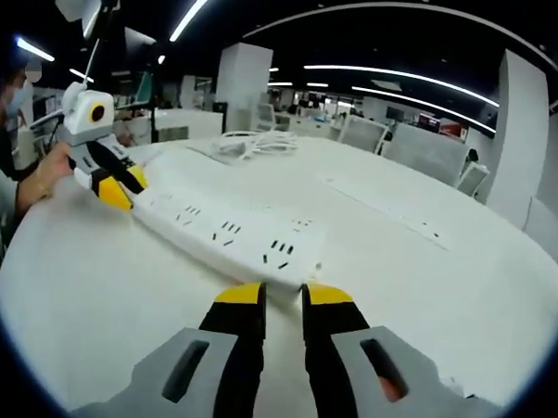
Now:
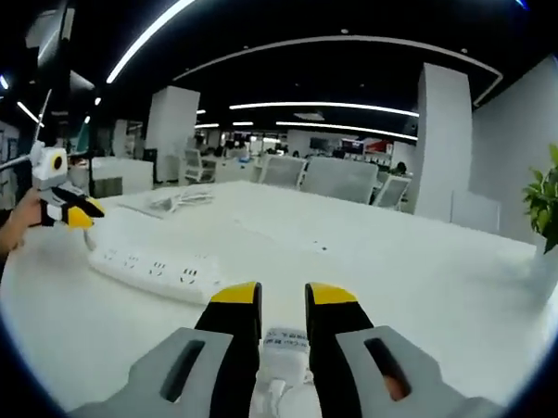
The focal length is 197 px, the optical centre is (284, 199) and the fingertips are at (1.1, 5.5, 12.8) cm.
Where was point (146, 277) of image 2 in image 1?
[208, 243]
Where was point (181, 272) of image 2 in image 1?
[266, 245]
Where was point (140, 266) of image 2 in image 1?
[200, 224]
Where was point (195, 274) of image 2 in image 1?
[290, 252]
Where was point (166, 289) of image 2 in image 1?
[232, 268]
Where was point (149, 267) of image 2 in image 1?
[214, 229]
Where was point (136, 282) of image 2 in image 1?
[191, 247]
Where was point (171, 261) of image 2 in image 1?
[252, 224]
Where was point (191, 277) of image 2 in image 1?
[284, 256]
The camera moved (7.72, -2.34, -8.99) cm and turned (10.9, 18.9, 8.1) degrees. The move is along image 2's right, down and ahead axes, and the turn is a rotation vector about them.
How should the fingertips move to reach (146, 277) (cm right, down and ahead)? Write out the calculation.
Same point in image 1: (208, 243)
Lens distortion: too large to triangulate
Estimated depth ~ 19.1 cm
Right of the camera ~ -17.5 cm
Down from the camera ~ 9.9 cm
From the fingertips = (right, down, depth) - fingertips = (-17.5, 9.9, 19.1) - (1.1, 5.5, 12.8) = (-18.6, 4.4, 6.3) cm
Between the fingers? no
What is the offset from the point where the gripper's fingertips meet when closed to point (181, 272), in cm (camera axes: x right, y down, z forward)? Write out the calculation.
Same point in image 1: (266, 245)
Lens distortion: too large to triangulate
Estimated depth ~ 21.3 cm
Right of the camera ~ -13.1 cm
Down from the camera ~ 9.2 cm
From the fingertips = (right, down, depth) - fingertips = (-13.1, 9.2, 21.3) - (1.1, 5.5, 12.8) = (-14.2, 3.7, 8.5) cm
Between the fingers? no
